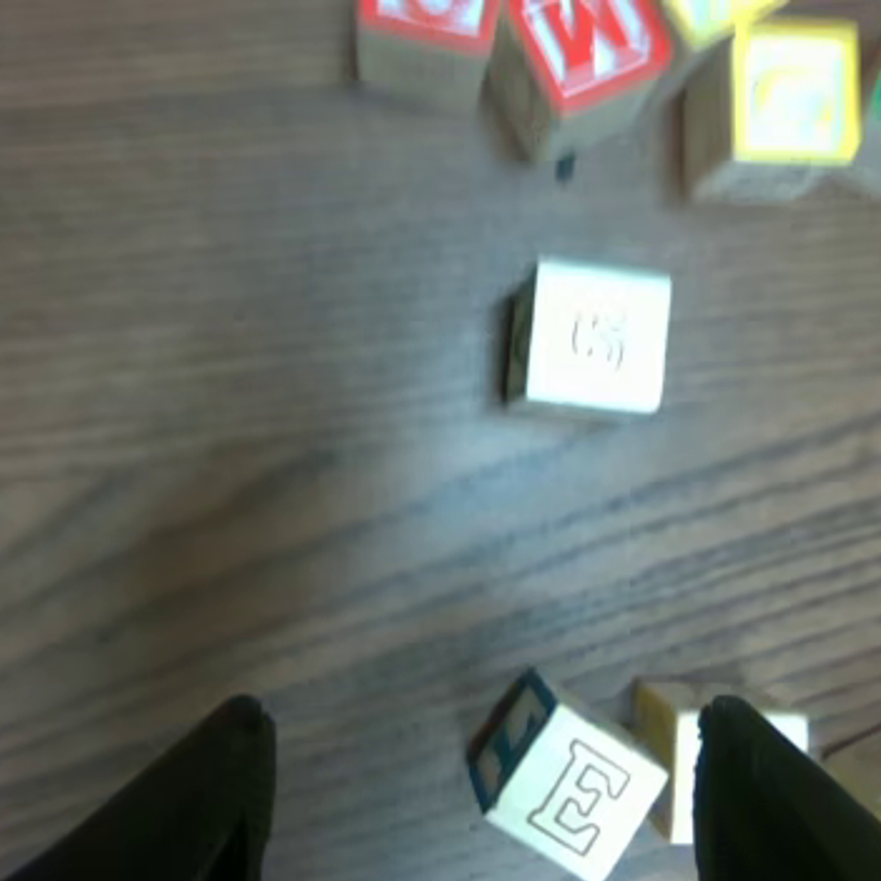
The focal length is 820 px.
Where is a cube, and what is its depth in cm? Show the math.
Location: (588, 330)
Edges: (582, 412), (597, 267)
Span in pixels = √((597 − 582)² + (412 − 267)²) = 146 px
True span ≈ 3.2 cm
Depth = focal length × true span / span in pixels = 820 × 3.2 / 146 = 18.0 cm
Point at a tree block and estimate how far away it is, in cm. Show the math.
Location: (427, 38)
Edges: (357, 56), (490, 56)
Span in pixels = 490 − 357 = 133 px
True span ≈ 3.1 cm
Depth = focal length × true span / span in pixels = 820 × 3.1 / 133 = 19.1 cm
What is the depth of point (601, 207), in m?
0.211
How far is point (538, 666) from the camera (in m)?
0.206
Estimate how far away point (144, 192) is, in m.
0.198
